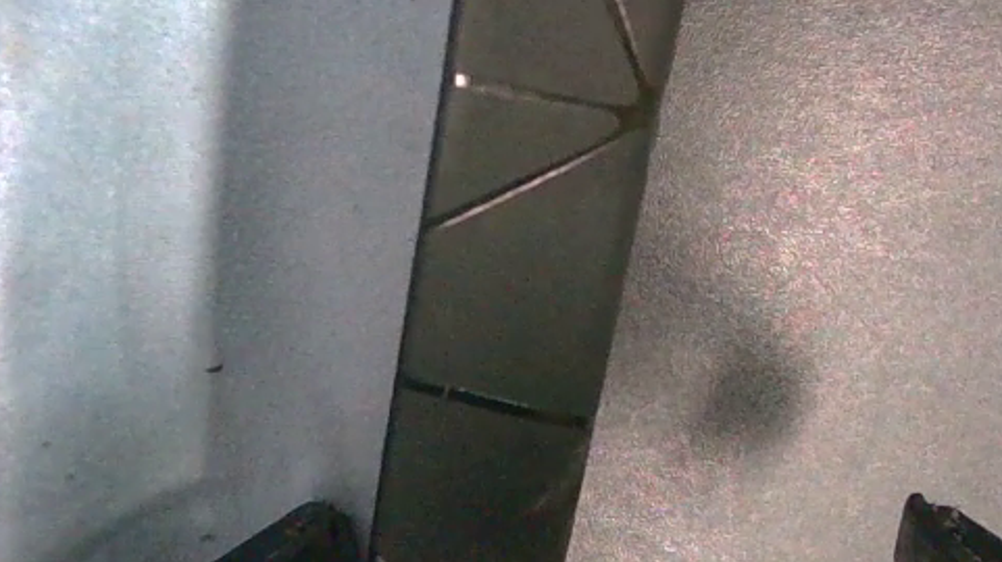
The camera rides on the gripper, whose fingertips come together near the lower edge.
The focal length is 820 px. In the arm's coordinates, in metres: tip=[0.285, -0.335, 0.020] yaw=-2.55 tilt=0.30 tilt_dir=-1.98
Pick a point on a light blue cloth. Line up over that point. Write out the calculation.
Light blue cloth: at (123, 173)
Going straight down, the gripper lands at: (606, 489)
Gap right in the picture ~ -0.050 m
Gap up in the picture ~ 0.044 m
Picture right, in the arm's axes = (cos(yaw), sin(yaw)) = (cos(-2.55), sin(-2.55)) = (-0.830, -0.558)
Picture up, in the arm's axes = (-sin(yaw), cos(yaw)) = (0.558, -0.830)
Move = gap right * picture right + gap up * picture up = -0.050 * (-0.830, -0.558) + 0.044 * (0.558, -0.830) = (0.066, -0.009) m
New position = tip + move = (0.285, -0.335) + (0.066, -0.009) = (0.351, -0.344) m
Distance to move = sqrt(0.066**2 + (-0.009)**2) = 0.067 m
Lined up to begin with (within 0.02 m)? 0.067 >= 0.02, so no
